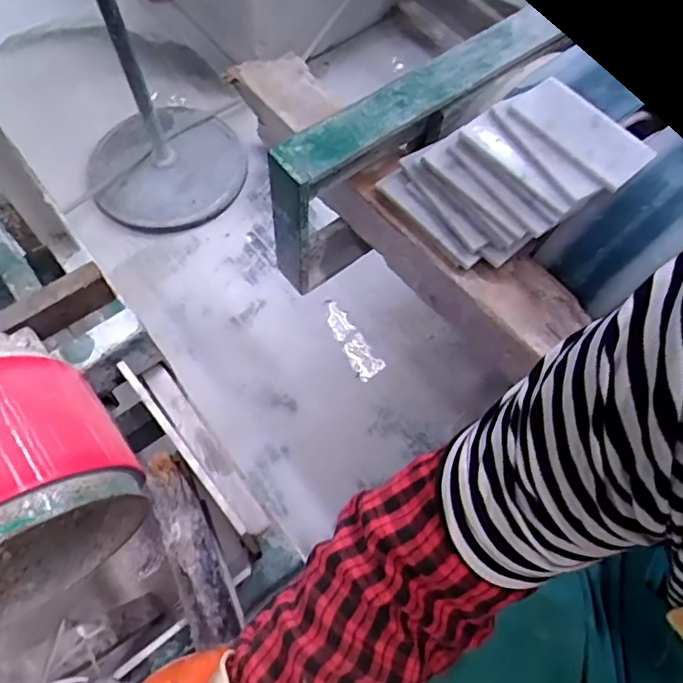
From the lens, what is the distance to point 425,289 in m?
0.722

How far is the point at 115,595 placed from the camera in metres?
1.080

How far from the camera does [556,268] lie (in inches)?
25.92

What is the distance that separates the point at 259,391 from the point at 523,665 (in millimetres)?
902

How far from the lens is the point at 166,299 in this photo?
1.326 meters

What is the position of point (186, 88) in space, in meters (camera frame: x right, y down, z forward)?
(-0.485, -0.792, 1.744)

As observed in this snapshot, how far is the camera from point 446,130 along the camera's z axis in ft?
2.448

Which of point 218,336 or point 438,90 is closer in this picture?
point 438,90

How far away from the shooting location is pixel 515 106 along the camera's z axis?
0.622 metres

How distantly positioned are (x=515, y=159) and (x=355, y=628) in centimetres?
48.4

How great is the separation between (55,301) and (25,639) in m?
0.639

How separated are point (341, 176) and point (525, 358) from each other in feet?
1.027

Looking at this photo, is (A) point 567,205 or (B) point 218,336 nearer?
(A) point 567,205

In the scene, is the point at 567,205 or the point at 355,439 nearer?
the point at 567,205

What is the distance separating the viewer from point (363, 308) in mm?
1341

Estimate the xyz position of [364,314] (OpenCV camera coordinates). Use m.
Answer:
(0.055, -0.065, 1.350)

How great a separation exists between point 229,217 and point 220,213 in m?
0.026

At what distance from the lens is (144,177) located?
143.5 cm

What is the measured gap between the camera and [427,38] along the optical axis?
67.01 inches

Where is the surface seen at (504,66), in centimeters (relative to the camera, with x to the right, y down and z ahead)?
(20.6, -34.7, 70.2)

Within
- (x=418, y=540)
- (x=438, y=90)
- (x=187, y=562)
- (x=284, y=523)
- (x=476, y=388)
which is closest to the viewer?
(x=418, y=540)

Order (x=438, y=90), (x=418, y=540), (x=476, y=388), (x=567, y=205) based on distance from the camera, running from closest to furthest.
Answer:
(x=418, y=540)
(x=567, y=205)
(x=438, y=90)
(x=476, y=388)

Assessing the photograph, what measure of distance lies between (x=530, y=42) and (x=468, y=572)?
718 mm
